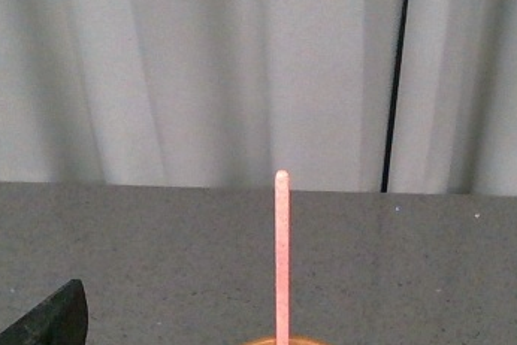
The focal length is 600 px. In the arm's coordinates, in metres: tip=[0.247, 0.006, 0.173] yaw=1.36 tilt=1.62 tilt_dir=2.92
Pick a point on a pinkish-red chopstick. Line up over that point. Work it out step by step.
Pinkish-red chopstick: at (281, 182)
Where the gripper would land: below the picture
Offset right in the picture ≈ -0.004 m
Offset up in the picture ≈ 0.176 m
Picture right, in the arm's axes = (cos(yaw), sin(yaw)) = (cos(1.36), sin(1.36)) = (0.209, 0.978)
Picture up, in the arm's axes = (-sin(yaw), cos(yaw)) = (-0.978, 0.209)
Move = offset right × picture right + offset up × picture up = -0.004 × (0.209, 0.978) + 0.176 × (-0.978, 0.209) = (-0.173, 0.033) m
Target = tip + move = (0.247, 0.006) + (-0.173, 0.033) = (0.074, 0.039) m
Length of the move = √((-0.173)² + 0.033²) = 0.176 m
Lined up already (within 0.02 m)? 0.176 ≥ 0.02, so no
